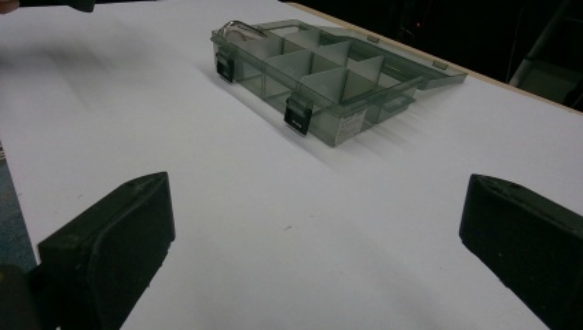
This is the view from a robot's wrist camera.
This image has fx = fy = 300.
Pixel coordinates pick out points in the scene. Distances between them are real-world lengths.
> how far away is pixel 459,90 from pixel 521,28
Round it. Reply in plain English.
Straight line: 152 centimeters.
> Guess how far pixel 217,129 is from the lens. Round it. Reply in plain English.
26 centimeters, roughly.
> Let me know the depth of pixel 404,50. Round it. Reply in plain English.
Approximately 48 centimeters.
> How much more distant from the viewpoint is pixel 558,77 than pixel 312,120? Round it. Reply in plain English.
I'd say 106 centimeters.
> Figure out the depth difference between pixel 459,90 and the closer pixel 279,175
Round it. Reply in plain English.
Roughly 15 centimeters.
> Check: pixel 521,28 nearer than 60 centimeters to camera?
No.
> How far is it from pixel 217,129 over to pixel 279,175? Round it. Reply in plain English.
Close to 8 centimeters.
